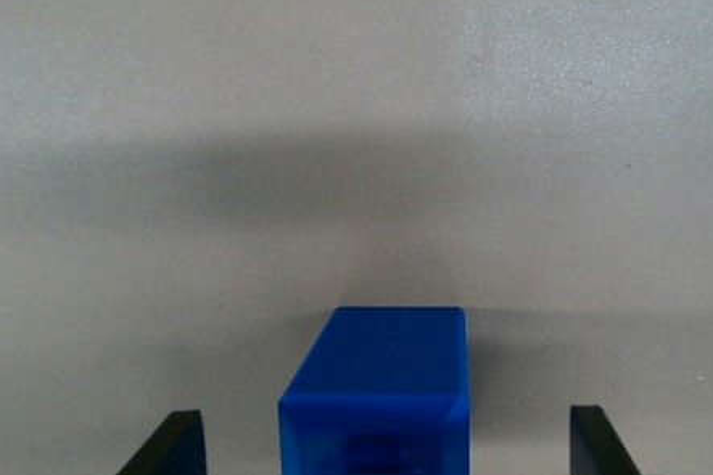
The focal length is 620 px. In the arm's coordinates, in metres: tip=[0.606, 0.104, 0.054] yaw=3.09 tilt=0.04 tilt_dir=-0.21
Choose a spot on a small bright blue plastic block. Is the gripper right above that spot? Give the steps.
Small bright blue plastic block: pixel (377, 403)
Spot straight below the gripper: (393, 404)
Offset right in the image: about -0.003 m
Offset up in the image: about 0.003 m
Image right, in the arm's axes = (cos(yaw), sin(yaw)) = (cos(3.09), sin(3.09)) = (-0.999, 0.052)
Image up, in the arm's axes = (-sin(yaw), cos(yaw)) = (-0.052, -0.999)
Move = offset right * image right + offset up * image up = -0.003 * (-0.999, 0.052) + 0.003 * (-0.052, -0.999) = (0.003, -0.003) m
Goal = tip + move = (0.606, 0.104) + (0.003, -0.003) = (0.609, 0.101) m
Length of the move = sqrt(0.003^2 + (-0.003)^2) = 0.004 m
Lined up (within 0.02 m)? 0.004 < 0.02, so yes
